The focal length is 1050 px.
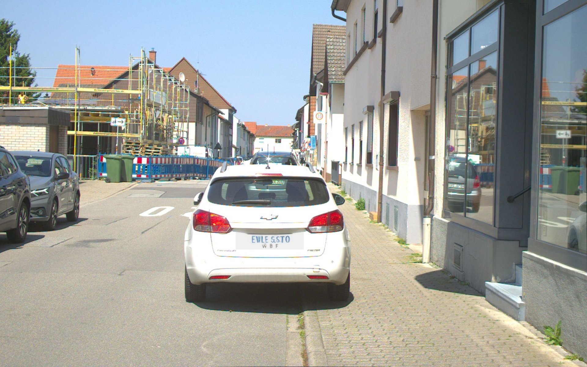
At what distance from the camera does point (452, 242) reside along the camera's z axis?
14.4m

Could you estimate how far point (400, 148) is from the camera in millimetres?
22128

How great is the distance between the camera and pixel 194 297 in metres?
11.2

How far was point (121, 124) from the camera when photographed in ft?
170

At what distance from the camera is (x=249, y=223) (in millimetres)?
10498

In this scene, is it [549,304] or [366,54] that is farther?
[366,54]

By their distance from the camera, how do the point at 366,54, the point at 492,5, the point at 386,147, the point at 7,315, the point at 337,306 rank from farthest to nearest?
the point at 366,54, the point at 386,147, the point at 492,5, the point at 337,306, the point at 7,315

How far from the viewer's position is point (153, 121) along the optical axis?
5012 cm

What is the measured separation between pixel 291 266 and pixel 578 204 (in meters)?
2.82

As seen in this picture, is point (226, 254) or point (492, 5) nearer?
point (226, 254)

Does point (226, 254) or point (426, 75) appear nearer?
point (226, 254)

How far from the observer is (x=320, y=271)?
34.4 ft

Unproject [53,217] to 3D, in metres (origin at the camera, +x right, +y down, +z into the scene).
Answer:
(-4.54, 0.72, 20.03)

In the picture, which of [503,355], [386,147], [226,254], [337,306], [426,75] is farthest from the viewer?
[386,147]

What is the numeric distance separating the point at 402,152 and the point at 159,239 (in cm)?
613

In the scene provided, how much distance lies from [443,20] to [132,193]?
21.5m

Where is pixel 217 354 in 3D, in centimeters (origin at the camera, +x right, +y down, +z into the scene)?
(-60, 140, 850)

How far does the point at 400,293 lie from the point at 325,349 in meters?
3.64

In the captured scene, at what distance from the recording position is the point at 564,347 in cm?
828

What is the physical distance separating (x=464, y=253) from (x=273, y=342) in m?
4.71

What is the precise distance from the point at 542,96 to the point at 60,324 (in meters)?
5.38

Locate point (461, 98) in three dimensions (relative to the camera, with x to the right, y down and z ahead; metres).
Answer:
(2.43, -1.14, 14.95)

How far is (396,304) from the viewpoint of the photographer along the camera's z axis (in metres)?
11.4
